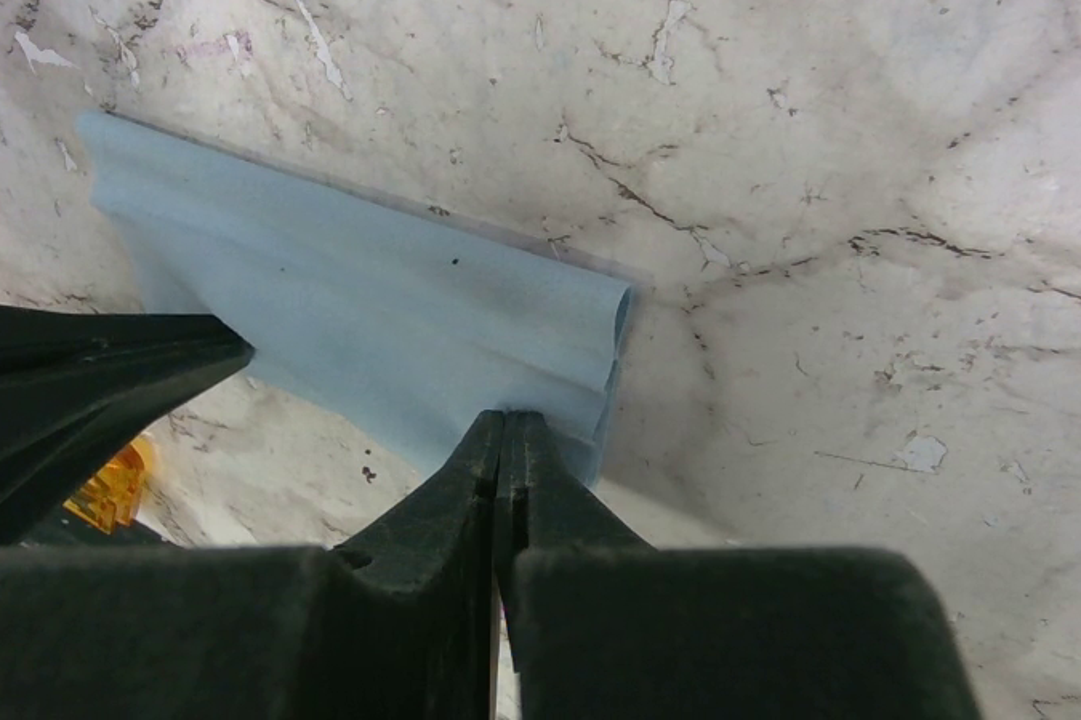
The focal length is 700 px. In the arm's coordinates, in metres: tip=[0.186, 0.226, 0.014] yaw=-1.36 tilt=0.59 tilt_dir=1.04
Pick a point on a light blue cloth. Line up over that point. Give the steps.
Light blue cloth: pixel (420, 327)
Where the gripper would land: (519, 415)
Error right in the image ≈ -0.022 m
Error up in the image ≈ 0.019 m
Image right, in the arm's axes = (cos(yaw), sin(yaw)) = (cos(-1.36), sin(-1.36)) = (0.209, -0.978)
Image up, in the arm's axes = (-sin(yaw), cos(yaw)) = (0.978, 0.209)
Move = error right × image right + error up × image up = -0.022 × (0.209, -0.978) + 0.019 × (0.978, 0.209) = (0.014, 0.025) m
Goal = tip + move = (0.186, 0.226) + (0.014, 0.025) = (0.200, 0.251) m
Length of the move = √(0.014² + 0.025²) = 0.029 m
Already lined up (within 0.02 m)? 0.029 ≥ 0.02, so no
